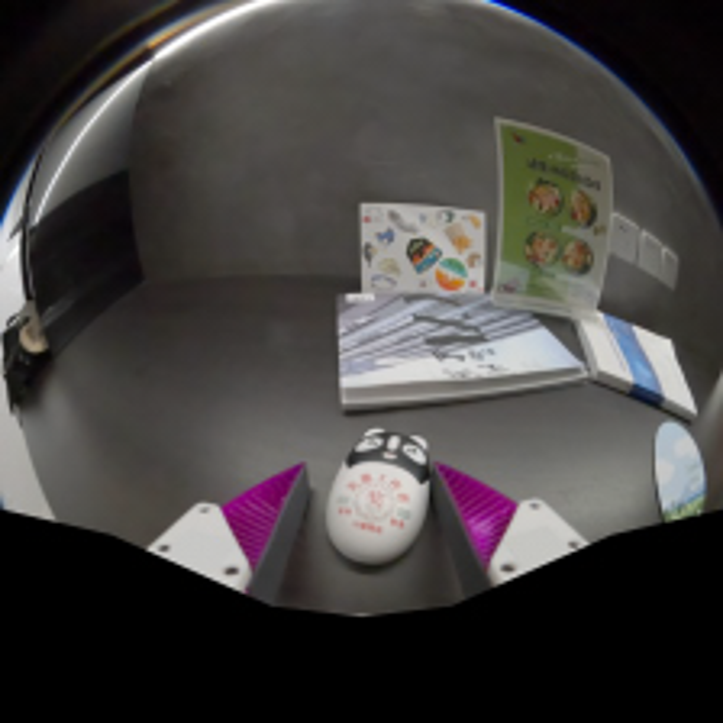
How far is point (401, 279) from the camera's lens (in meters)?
0.445

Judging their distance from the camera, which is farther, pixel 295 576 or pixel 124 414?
pixel 124 414

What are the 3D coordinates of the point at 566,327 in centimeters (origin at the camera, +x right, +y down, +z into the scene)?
(34.7, -5.6, 38.4)

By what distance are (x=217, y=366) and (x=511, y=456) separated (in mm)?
332

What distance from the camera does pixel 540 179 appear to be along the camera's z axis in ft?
0.920

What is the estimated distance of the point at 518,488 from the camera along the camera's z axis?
0.592ft

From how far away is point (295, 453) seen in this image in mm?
219

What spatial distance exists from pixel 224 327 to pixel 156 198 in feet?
1.619

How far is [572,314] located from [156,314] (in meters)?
0.783

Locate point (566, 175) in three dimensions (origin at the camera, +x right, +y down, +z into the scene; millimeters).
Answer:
(305, -276, 258)

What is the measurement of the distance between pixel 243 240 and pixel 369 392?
0.469 m

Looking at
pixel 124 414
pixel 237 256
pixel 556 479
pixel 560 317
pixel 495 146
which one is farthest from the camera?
pixel 237 256

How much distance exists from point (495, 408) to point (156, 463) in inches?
13.04

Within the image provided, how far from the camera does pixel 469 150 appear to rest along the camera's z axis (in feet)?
1.122

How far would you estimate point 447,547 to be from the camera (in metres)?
0.151

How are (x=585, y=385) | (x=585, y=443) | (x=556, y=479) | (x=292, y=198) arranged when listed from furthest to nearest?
(x=292, y=198) > (x=585, y=385) > (x=585, y=443) > (x=556, y=479)

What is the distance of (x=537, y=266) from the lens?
36.2 cm

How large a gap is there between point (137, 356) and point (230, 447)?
0.918ft

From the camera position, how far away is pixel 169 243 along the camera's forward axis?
552 mm

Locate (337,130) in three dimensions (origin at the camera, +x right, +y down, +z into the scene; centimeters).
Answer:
(-4.3, -40.0, 36.5)

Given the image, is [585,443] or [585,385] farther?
[585,385]

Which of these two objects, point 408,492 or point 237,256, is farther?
point 237,256

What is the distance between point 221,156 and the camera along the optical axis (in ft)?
1.352
